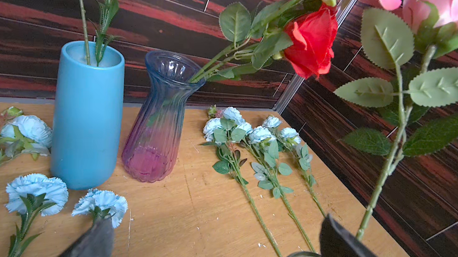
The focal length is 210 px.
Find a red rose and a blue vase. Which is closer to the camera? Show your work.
Red rose: at (311, 31), depth ~ 19.9 cm
Blue vase: at (88, 113), depth ~ 27.6 cm
Comparison: 19.9 < 27.6
Answer: red rose
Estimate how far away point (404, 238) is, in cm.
59.4
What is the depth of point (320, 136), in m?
0.785
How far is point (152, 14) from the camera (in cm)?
46.0
